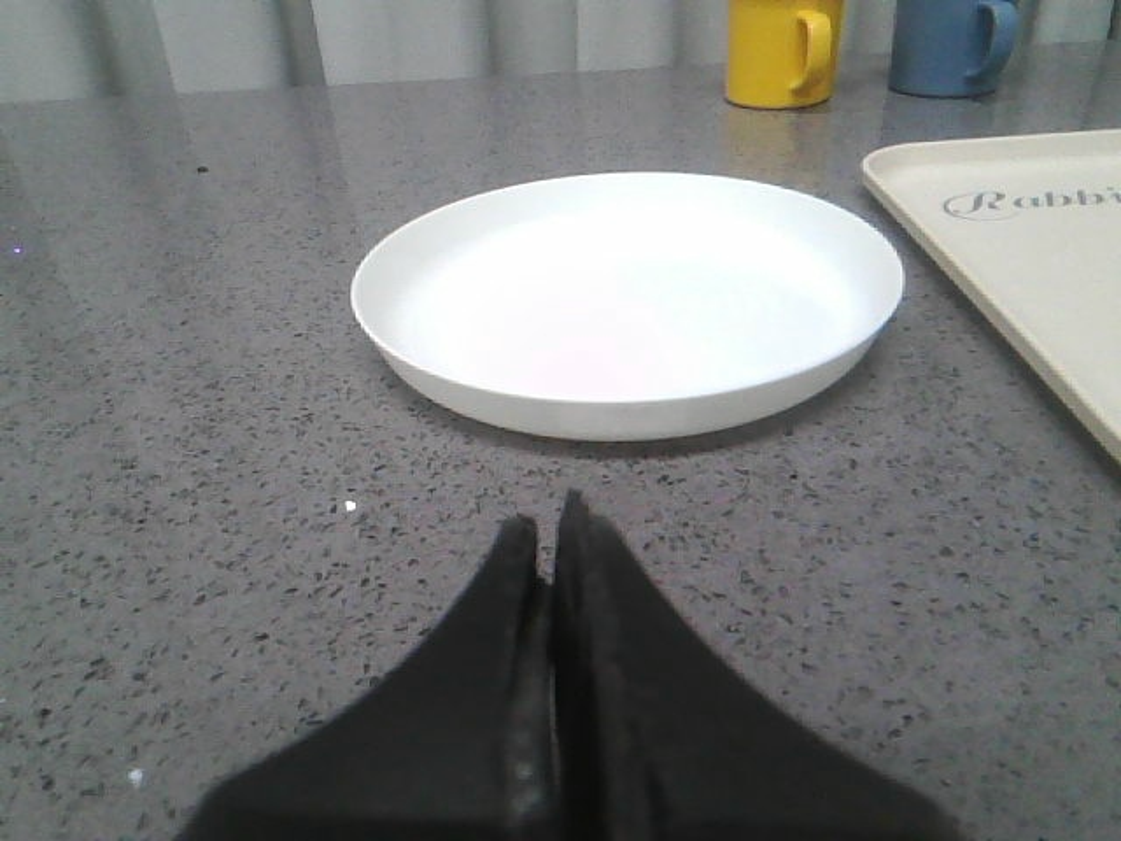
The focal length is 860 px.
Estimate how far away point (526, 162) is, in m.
0.483
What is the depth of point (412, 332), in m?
0.296
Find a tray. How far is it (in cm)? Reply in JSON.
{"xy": [1018, 214], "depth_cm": 35.6}
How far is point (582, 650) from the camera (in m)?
0.090
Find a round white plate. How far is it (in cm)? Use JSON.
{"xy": [620, 305], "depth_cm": 31.3}
